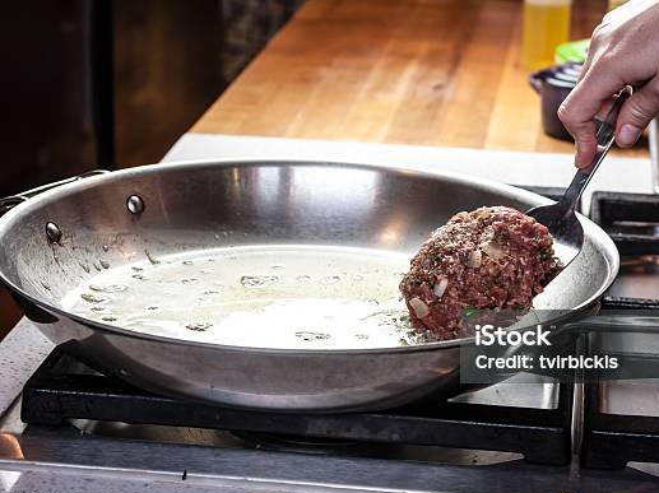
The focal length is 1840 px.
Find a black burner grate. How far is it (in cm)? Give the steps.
Pixel: (366, 427)
Opposite edges: (22, 396), (569, 435)
Span in the image = sqrt((569 - 22)**2 + (435 - 396)**2) = 548 px
Physical span ~ 30.4 cm
Depth = focal length * physical span / span in the image = 1840 * 30.4 / 548 = 102.1 cm
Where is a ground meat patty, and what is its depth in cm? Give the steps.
Pixel: (477, 269)
Opposite edges: (407, 306), (547, 231)
Span in the image = sqrt((547 - 407)**2 + (306 - 231)**2) = 159 px
Physical span ~ 9.4 cm
Depth = focal length * physical span / span in the image = 1840 * 9.4 / 159 = 108.8 cm
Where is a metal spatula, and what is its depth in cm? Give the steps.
Pixel: (574, 191)
Opposite edges: (556, 255), (627, 87)
Span in the image = sqrt((627 - 556)**2 + (255 - 87)**2) = 182 px
Physical span ~ 12.0 cm
Depth = focal length * physical span / span in the image = 1840 * 12.0 / 182 = 121.3 cm
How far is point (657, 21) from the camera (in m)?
1.181
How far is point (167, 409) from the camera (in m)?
1.026
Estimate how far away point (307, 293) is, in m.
1.200
